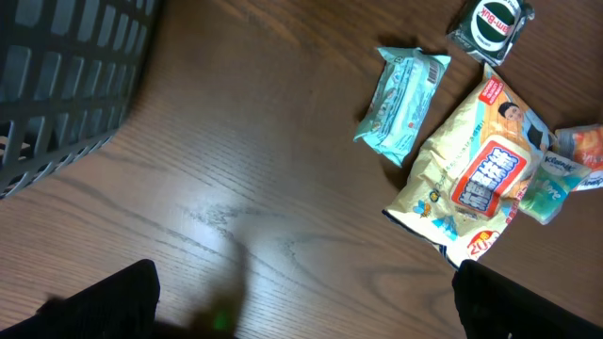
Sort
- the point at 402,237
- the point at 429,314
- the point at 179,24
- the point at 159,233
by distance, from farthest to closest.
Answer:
1. the point at 429,314
2. the point at 402,237
3. the point at 159,233
4. the point at 179,24

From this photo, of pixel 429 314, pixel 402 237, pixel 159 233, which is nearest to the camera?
pixel 159 233

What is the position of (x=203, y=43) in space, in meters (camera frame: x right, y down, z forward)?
(-0.103, -0.131, 0.314)

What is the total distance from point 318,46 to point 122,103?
7.83 inches

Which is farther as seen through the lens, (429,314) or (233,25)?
(429,314)

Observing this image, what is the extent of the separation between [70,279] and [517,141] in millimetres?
528

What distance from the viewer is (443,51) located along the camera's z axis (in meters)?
0.34

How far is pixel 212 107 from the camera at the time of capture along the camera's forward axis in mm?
329

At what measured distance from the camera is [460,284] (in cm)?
9.1

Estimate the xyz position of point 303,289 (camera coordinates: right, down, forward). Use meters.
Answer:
(0.000, 0.152, 0.388)

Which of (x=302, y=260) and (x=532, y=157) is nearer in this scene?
(x=532, y=157)

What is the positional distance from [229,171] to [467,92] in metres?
0.29

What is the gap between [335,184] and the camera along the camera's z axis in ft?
1.18

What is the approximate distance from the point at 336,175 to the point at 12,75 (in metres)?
0.28

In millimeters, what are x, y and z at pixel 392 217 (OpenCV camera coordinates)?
(89, 47, 307)

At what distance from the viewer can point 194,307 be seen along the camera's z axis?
38.3 centimetres

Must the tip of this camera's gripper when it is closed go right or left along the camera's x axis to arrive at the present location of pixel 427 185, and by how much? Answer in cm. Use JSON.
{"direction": "right", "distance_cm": 12.7}

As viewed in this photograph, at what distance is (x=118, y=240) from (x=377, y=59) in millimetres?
360

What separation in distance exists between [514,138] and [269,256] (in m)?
0.30

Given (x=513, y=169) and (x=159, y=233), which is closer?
(x=513, y=169)

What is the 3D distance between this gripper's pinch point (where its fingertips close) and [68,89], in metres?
0.18

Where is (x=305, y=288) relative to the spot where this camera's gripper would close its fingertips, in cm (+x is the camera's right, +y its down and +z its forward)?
(0.3, 11.7, 29.3)

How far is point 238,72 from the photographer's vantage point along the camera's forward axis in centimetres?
32.3

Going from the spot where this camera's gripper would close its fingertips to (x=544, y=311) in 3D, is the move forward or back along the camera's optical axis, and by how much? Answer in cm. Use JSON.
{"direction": "back", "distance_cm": 3.1}

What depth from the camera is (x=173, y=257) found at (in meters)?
0.36

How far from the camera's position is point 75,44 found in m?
0.17

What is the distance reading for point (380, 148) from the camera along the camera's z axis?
329mm
